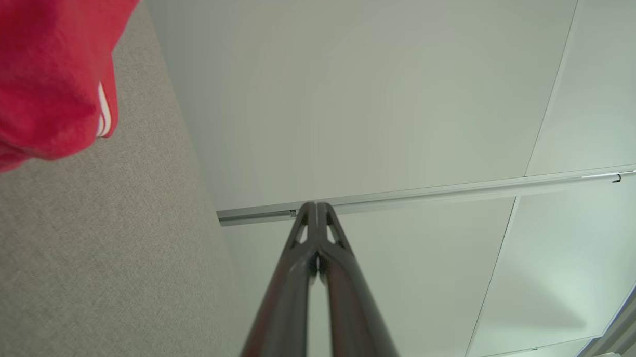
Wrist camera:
### What distance separates point (397,314) from the camera? (Unit: inches) Roughly is fine. Use a full sentence.
The estimated depth of point (397,314) from the camera is 43 in.

### which one is more distant point (440,294) or point (224,150)
Use a full sentence.
Of the pair point (440,294) and point (224,150), the one farther out is point (440,294).

### distance camera point (513,183)
(Unit: inches) Roughly is fine. Use a full sentence.
The range from the camera to point (513,183) is 33 in.

### At what distance from the camera does point (562,353) appear? (Unit: inches) Roughly is fine. Use a full sentence.
Point (562,353) has a depth from the camera of 55 in.

### Any idea how far point (440,294) is from point (219,128)? (Unit: inches) Roughly is fine. Use a full sentence.
The direct distance between point (440,294) and point (219,128) works out to 42 in.

### Quick one: depth of point (219,128)? (Unit: inches) Roughly is fine. Use a full sentence.
Seen from the camera, point (219,128) lies at a depth of 27 in.

